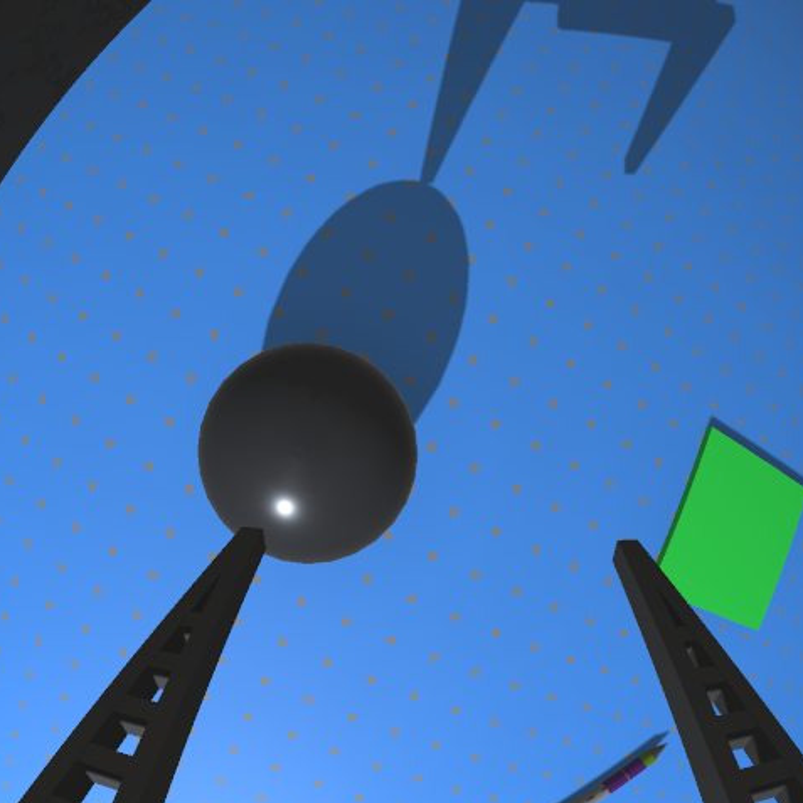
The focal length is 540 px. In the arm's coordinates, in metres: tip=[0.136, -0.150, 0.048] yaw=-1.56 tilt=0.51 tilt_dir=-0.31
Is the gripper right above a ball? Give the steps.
Ball: pixel (308, 452)
Going straight down, the gripper lands at: (393, 505)
Gap right in the image ≈ -0.028 m
Gap up in the image ≈ 0.018 m
Image right, in the arm's axes = (cos(yaw), sin(yaw)) = (cos(-1.56), sin(-1.56)) = (0.011, -1.000)
Image up, in the arm's axes = (-sin(yaw), cos(yaw)) = (1.000, 0.011)
Move = gap right × image right + gap up × image up = -0.028 × (0.011, -1.000) + 0.018 × (1.000, 0.011) = (0.018, 0.028) m
Goal = tip + move = (0.136, -0.150) + (0.018, 0.028) = (0.154, -0.122) m
Length of the move = √(0.018² + 0.028²) = 0.033 m
Lined up (within 0.02 m)? 0.033 ≥ 0.02, so no
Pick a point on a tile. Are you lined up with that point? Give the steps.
Tile: pixel (731, 531)
Going straight down, the gripper lands at: (393, 505)
Gap right in the image ≈ 0.154 m
Gap up in the image ≈ -0.014 m
Image right, in the arm's axes = (cos(yaw), sin(yaw)) = (cos(-1.56), sin(-1.56)) = (0.011, -1.000)
Image up, in the arm's axes = (-sin(yaw), cos(yaw)) = (1.000, 0.011)
Move = gap right × image right + gap up × image up = 0.154 × (0.011, -1.000) + (-0.014) × (1.000, 0.011) = (-0.012, -0.154) m
Goal = tip + move = (0.136, -0.150) + (-0.012, -0.154) = (0.124, -0.304) m
Length of the move = √((-0.012)² + (-0.154)²) = 0.154 m
Lined up (within 0.02 m)? 0.154 ≥ 0.02, so no
